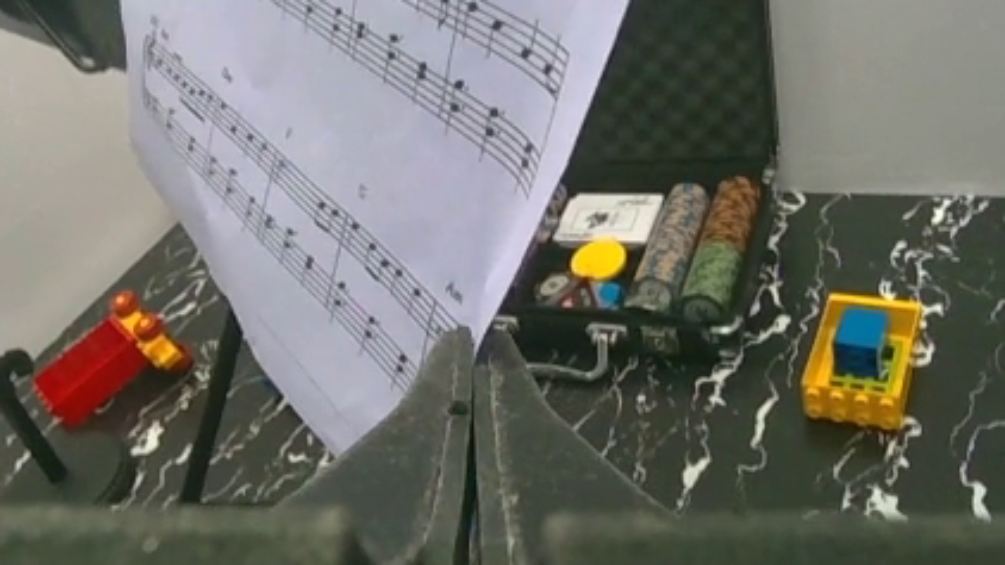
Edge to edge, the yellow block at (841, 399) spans 67 millimeters.
